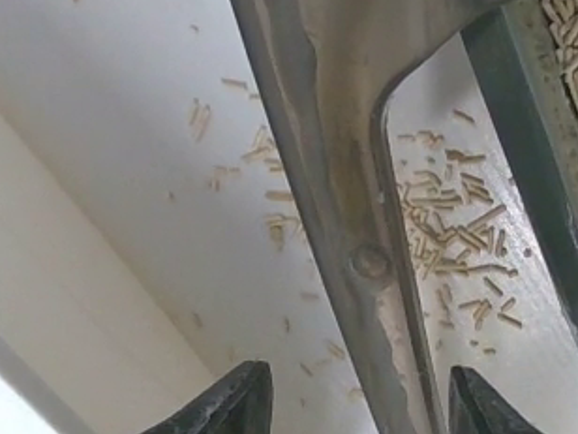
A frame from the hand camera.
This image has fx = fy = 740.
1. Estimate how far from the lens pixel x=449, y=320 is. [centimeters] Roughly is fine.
22 cm
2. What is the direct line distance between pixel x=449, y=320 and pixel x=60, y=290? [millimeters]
108 mm
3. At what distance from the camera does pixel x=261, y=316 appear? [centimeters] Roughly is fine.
23 cm
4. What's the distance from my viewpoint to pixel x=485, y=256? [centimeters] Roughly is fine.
20 cm
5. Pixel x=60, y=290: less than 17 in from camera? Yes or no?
Yes
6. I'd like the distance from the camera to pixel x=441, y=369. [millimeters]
224 mm
